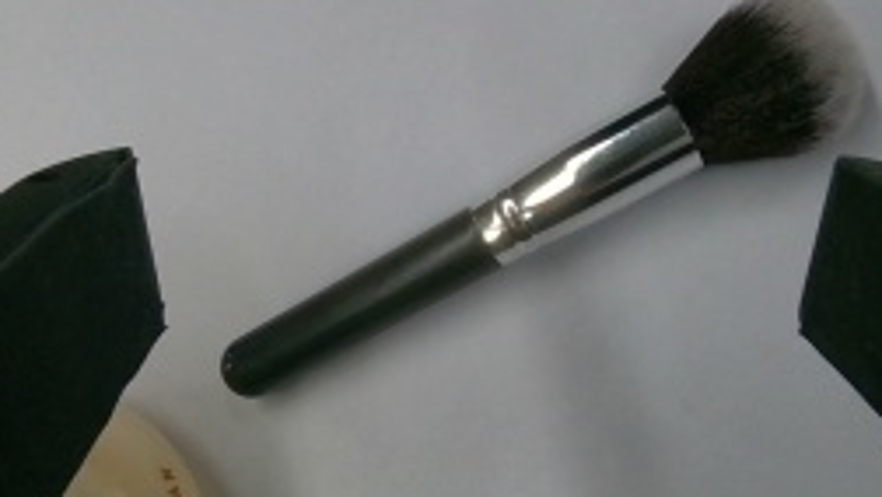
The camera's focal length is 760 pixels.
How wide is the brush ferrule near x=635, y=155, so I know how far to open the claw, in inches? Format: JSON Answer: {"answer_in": 0.7}
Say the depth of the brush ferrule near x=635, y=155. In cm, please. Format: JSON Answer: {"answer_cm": 16.6}
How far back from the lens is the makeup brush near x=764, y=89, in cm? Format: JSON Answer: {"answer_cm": 15.4}
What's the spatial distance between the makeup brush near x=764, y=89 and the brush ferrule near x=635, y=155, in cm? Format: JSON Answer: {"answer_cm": 2.9}
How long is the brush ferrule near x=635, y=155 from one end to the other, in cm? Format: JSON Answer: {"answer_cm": 5.0}
